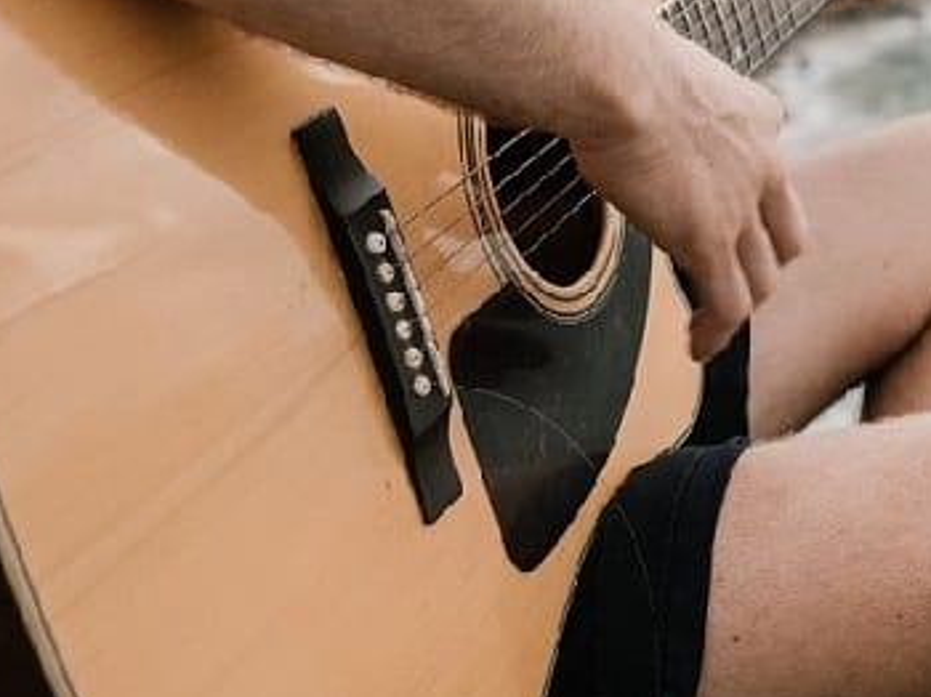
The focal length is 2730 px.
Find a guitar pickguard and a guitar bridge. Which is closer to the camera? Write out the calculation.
Guitar pickguard: pixel (549, 400), depth ≈ 111.6 cm
Guitar bridge: pixel (384, 307), depth ≈ 101.2 cm
Depths: 101.2 < 111.6
Closer to the camera: guitar bridge
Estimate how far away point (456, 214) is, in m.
1.083
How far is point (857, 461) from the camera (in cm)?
111.5
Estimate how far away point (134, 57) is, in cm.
94.5
